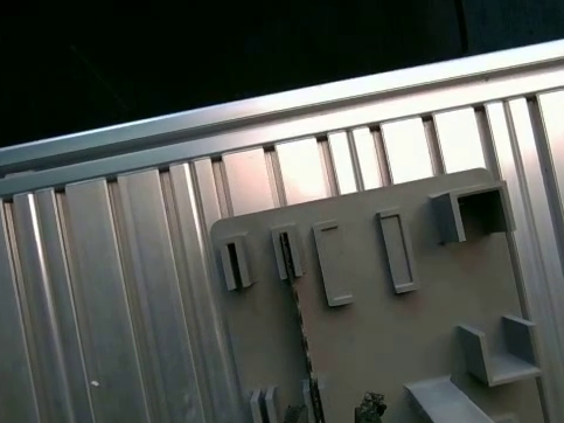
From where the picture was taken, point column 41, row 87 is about 1190 mm away.
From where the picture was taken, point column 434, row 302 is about 325 mm away.
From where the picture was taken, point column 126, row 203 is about 345 mm away.
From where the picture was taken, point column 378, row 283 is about 327 mm away.
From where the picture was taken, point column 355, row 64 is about 1161 mm away.
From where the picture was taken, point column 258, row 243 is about 332 mm away.
